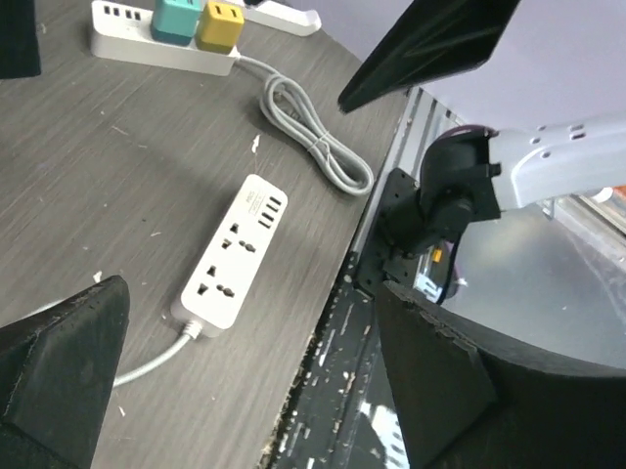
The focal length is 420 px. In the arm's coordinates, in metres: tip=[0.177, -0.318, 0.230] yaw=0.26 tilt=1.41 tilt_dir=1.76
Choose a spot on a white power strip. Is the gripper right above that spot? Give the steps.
White power strip: pixel (207, 303)
Where the gripper would land: (140, 391)
Offset right in the image ≈ 0.039 m
Offset up in the image ≈ 0.065 m
Image right, in the arm's axes = (cos(yaw), sin(yaw)) = (cos(0.26), sin(0.26)) = (0.966, 0.257)
Image up, in the arm's axes = (-sin(yaw), cos(yaw)) = (-0.257, 0.966)
Move = offset right × image right + offset up × image up = 0.039 × (0.966, 0.257) + 0.065 × (-0.257, 0.966) = (0.021, 0.073) m
Goal = tip + move = (0.177, -0.318) + (0.021, 0.073) = (0.198, -0.245) m
Distance to move = √(0.021² + 0.073²) = 0.076 m
Lined up (within 0.02 m)? 0.076 ≥ 0.02, so no
